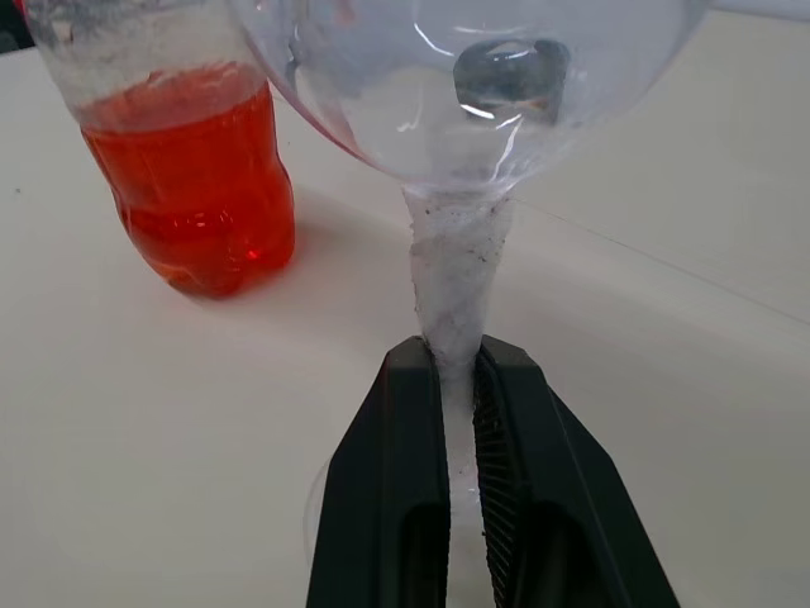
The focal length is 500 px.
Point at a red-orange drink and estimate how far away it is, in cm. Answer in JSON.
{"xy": [184, 148], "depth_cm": 15.9}
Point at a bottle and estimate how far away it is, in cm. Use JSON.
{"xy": [161, 81], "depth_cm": 14.6}
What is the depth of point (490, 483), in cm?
7.3
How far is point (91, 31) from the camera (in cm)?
13.5
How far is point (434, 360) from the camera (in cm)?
8.2
